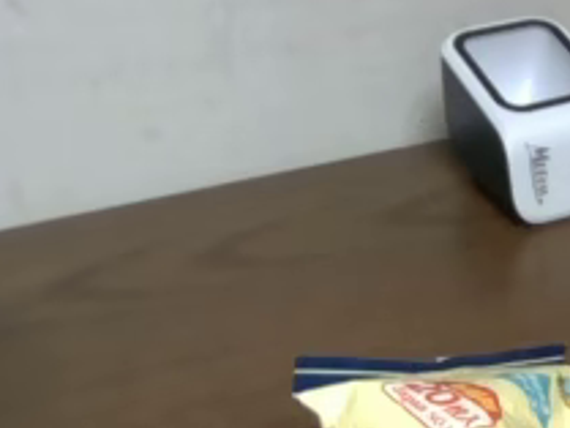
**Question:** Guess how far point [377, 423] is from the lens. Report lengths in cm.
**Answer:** Around 28 cm.

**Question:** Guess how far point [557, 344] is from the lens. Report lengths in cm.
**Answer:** 39 cm.

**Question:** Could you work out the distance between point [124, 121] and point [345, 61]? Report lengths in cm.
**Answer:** About 15 cm, straight-line.

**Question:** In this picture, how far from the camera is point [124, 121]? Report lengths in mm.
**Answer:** Point [124, 121] sits about 599 mm away.

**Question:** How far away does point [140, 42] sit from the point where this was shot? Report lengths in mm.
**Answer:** 581 mm or so.

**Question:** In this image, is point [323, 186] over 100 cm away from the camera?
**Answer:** No.

